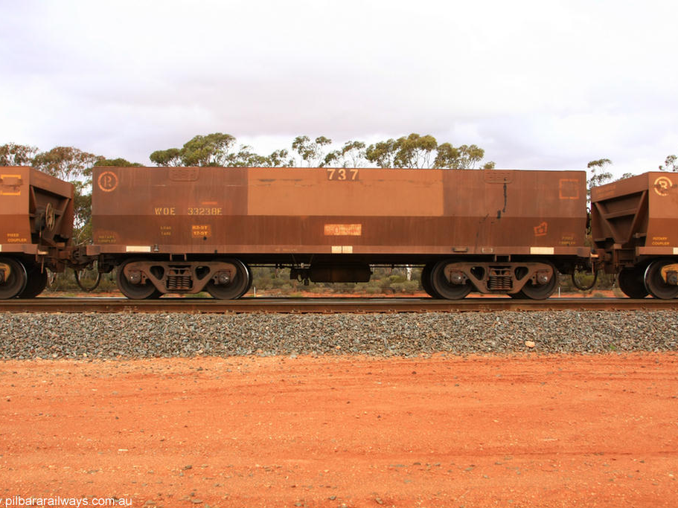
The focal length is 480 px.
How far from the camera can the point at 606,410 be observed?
14.6ft

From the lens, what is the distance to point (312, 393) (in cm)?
490

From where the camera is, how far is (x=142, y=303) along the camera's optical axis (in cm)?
978

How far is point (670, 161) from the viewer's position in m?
32.5

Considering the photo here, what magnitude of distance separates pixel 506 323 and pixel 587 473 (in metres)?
4.60

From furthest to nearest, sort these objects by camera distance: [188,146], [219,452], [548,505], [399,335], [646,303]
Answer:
[188,146] → [646,303] → [399,335] → [219,452] → [548,505]

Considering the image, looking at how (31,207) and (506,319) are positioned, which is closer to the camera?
(506,319)

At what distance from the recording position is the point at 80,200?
80.8ft

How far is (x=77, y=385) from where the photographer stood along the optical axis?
514cm

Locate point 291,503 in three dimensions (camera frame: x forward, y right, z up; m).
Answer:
(2.81, -0.28, -1.48)

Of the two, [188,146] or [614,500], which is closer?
[614,500]

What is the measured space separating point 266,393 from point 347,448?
4.93ft

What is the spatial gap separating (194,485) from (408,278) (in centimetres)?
2356

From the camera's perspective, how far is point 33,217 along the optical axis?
10.7 meters

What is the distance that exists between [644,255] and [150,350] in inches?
418

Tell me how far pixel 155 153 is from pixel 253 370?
33.9m

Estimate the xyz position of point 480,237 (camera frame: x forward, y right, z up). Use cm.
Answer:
(1101, 326, 38)

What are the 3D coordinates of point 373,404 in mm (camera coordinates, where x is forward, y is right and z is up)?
(4584, 335, -1445)

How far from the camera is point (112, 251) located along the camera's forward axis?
10729 mm

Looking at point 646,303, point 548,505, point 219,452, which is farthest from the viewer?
point 646,303

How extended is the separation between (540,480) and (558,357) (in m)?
3.91

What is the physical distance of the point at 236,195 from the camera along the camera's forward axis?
10.9 m

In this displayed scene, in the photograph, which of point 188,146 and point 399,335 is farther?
point 188,146
